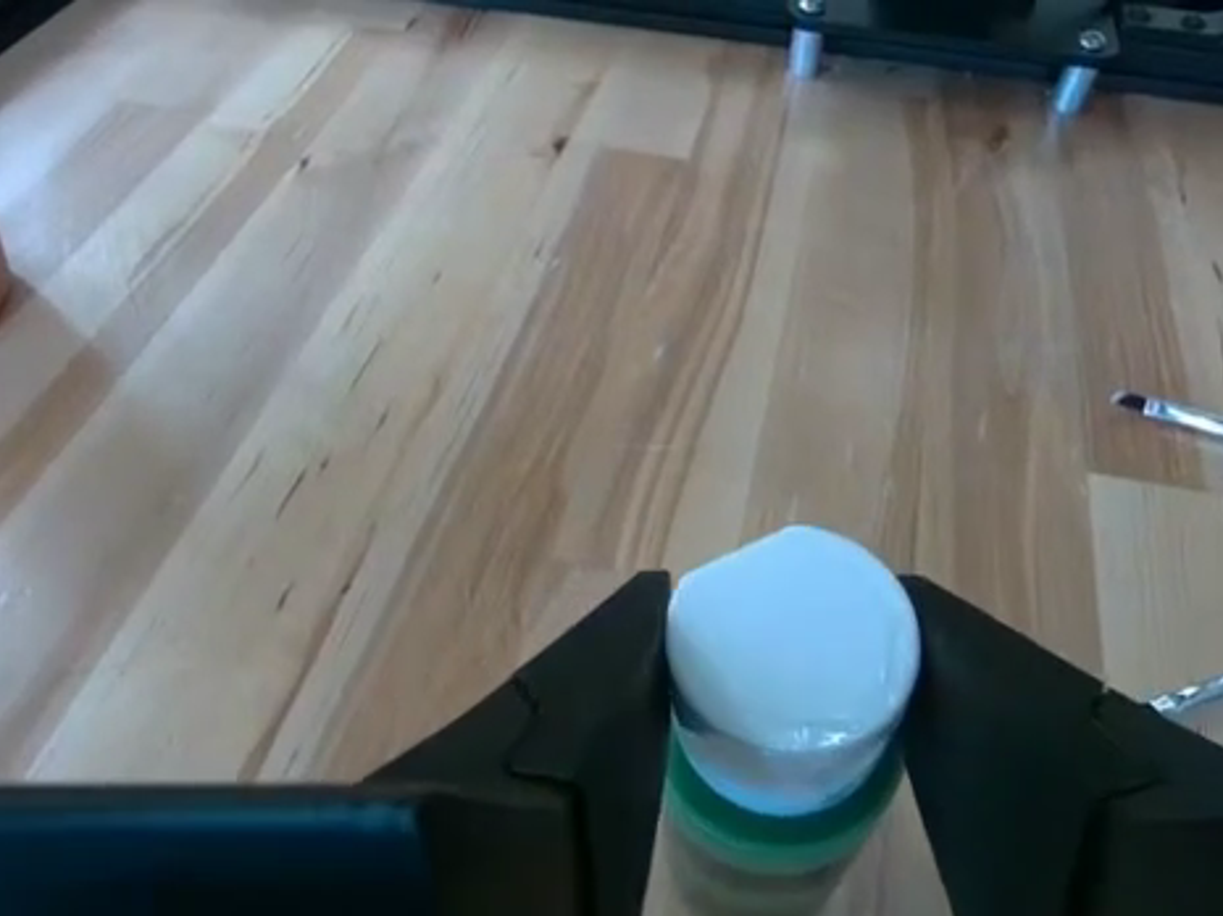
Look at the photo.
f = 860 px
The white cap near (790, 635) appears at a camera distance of 8.9 centimetres.
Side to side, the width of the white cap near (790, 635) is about 2.5 centimetres.
